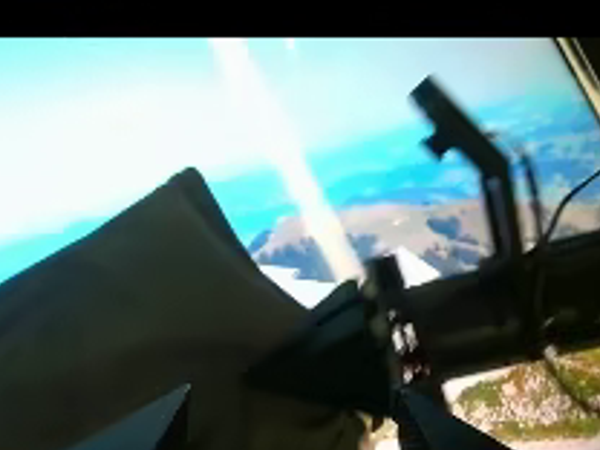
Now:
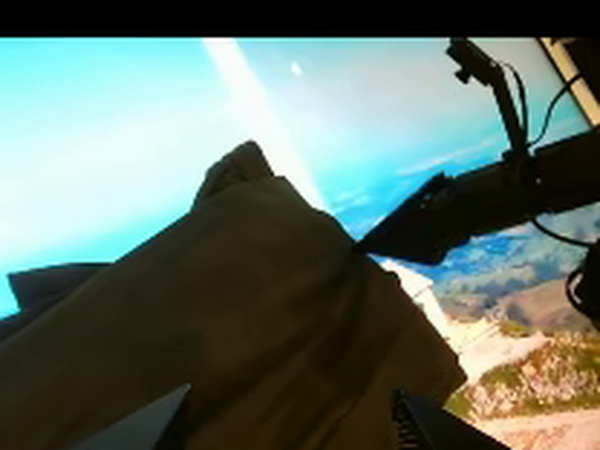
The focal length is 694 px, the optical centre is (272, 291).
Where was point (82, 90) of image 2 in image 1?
[77, 67]
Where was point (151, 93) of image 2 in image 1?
[149, 72]
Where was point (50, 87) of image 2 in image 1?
[44, 64]
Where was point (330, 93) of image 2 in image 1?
[332, 75]
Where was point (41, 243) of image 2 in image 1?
[35, 227]
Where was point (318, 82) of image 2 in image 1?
[321, 63]
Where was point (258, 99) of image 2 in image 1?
[259, 80]
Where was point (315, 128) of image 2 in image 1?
[317, 111]
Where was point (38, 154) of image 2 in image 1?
[32, 133]
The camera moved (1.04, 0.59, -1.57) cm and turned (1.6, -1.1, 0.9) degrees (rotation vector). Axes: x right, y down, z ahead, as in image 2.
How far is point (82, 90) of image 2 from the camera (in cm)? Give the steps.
Match in image 1: (77, 67)
Lens distortion: small
Without the rotation = (77, 67) rotated by (-1.6, 1.1, -0.9) degrees = (90, 92)
Parallax in x = 90 − 82 = 8 px, too small to triangulate
Estimated depth ≈ 57.6 cm
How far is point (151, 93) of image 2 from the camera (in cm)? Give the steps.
Match in image 1: (149, 72)
Lens distortion: small
Without the rotation = (149, 72) rotated by (-1.6, 1.1, -0.9) degrees = (160, 96)
Parallax in x = 160 − 151 = 9 px, too small to triangulate
Estimated depth ≈ 60.7 cm
